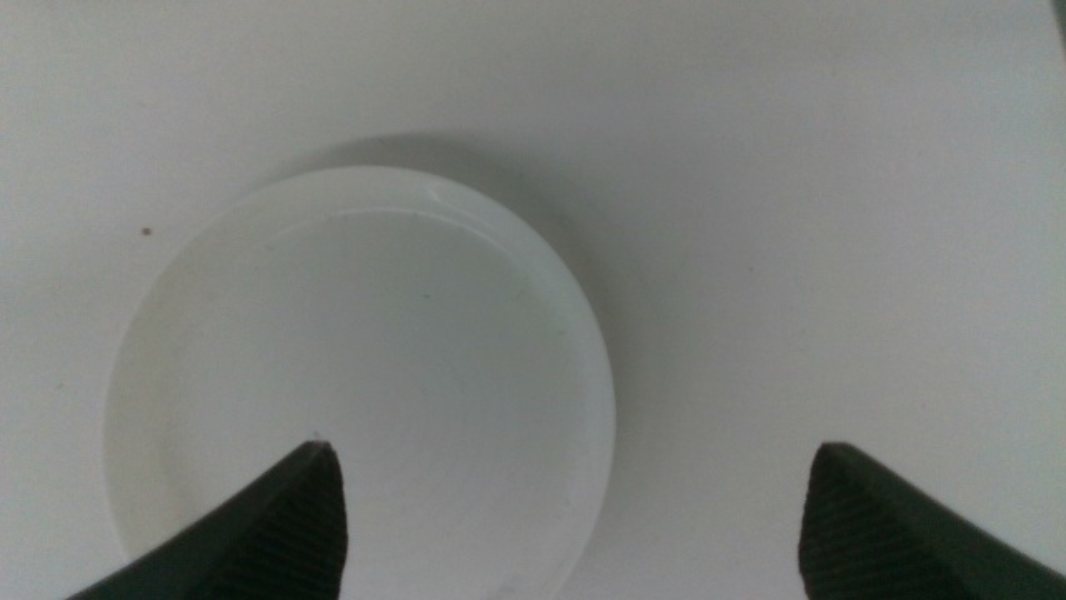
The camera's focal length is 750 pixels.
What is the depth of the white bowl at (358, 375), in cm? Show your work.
Physical size ≈ 18.8 cm
Edges: (127, 335), (614, 431)
Apparent size = √((614 - 127)² + (431 - 335)²) = 496 px
Distance = focal length · physical size / apparent size = 750 · 18.8 / 496 = 28.4 cm
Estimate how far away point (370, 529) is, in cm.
28.4
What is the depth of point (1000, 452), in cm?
27.4
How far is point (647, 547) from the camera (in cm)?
27.8
